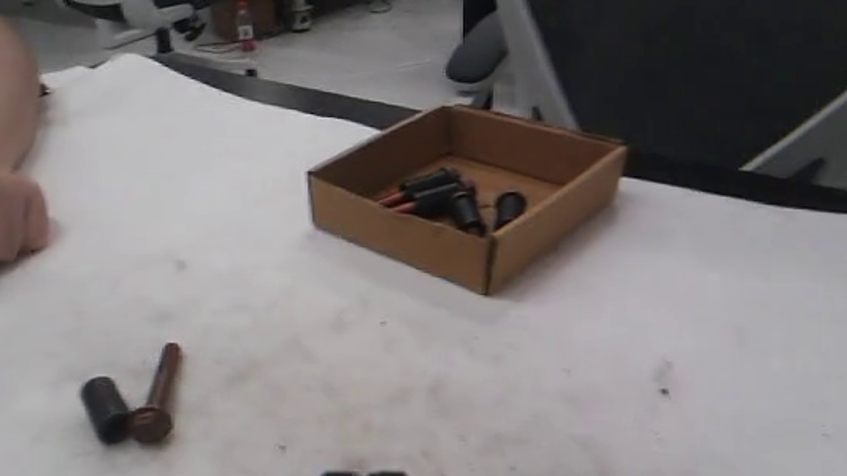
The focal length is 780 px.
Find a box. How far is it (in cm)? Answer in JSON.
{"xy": [397, 224], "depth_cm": 48.0}
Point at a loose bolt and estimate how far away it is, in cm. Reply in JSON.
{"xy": [156, 384], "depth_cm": 39.4}
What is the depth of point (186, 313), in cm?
46.0
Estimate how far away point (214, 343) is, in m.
0.434
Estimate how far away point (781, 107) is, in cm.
71.0
